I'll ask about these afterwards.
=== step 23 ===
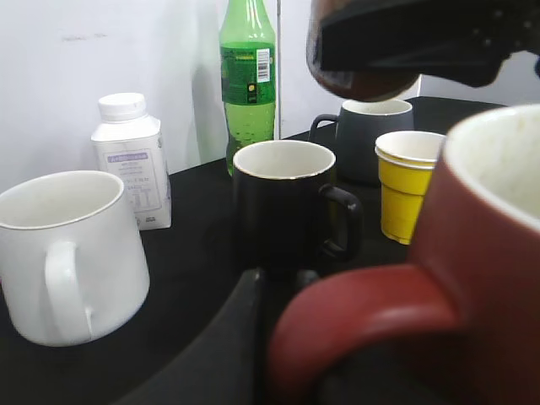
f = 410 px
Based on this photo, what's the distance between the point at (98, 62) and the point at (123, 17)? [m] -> Roughly 0.053 m.
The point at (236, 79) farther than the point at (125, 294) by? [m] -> Just about 0.165 m.
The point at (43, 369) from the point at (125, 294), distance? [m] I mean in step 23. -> I'd say 0.060 m.
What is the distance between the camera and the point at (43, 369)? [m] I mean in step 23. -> I'd say 0.247 m.
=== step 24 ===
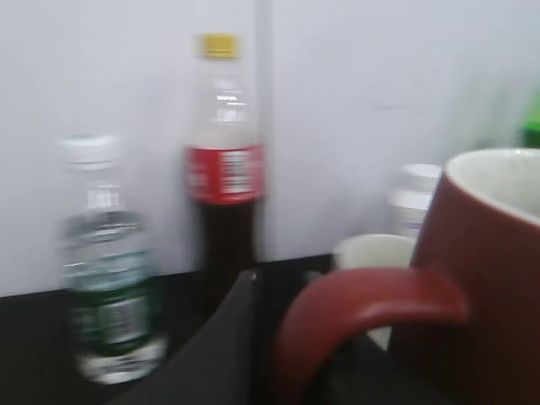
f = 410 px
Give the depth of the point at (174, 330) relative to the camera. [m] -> 0.346 m, roughly.
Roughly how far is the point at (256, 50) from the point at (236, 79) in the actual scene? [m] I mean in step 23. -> About 0.037 m.
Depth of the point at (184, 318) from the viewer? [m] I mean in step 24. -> 0.362 m from the camera.
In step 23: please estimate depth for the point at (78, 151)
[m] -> It's 0.435 m away.
